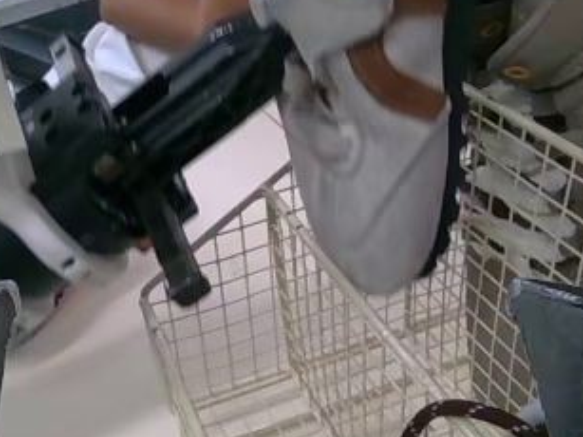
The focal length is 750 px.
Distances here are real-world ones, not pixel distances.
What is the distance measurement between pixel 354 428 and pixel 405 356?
0.159 m

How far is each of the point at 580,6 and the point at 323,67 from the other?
7.5 centimetres

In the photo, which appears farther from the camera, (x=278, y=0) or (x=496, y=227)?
(x=496, y=227)

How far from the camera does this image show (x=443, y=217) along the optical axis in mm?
233

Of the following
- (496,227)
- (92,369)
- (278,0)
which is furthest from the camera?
(92,369)

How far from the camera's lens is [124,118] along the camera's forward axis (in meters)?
0.243

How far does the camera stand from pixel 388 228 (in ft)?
0.749

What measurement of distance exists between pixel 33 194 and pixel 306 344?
198mm

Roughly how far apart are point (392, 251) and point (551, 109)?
0.231 ft

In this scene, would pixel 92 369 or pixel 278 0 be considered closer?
pixel 278 0

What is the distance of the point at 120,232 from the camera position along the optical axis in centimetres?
24.4

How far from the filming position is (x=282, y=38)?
224mm

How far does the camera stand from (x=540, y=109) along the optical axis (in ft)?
0.824

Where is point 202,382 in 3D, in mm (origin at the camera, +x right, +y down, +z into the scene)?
(-52, 95, 419)

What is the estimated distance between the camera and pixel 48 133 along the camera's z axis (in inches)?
9.16

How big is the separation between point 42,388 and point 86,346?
3.9 centimetres

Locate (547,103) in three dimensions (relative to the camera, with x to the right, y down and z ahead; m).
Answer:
(0.081, -0.036, 0.249)

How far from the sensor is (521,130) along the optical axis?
10.33 inches

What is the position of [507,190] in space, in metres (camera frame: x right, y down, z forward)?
(0.077, -0.009, 0.277)

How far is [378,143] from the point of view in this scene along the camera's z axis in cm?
21.8

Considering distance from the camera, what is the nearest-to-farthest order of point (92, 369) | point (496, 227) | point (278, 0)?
1. point (278, 0)
2. point (496, 227)
3. point (92, 369)

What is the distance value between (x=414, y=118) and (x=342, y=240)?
0.045m

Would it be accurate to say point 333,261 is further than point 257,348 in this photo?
No
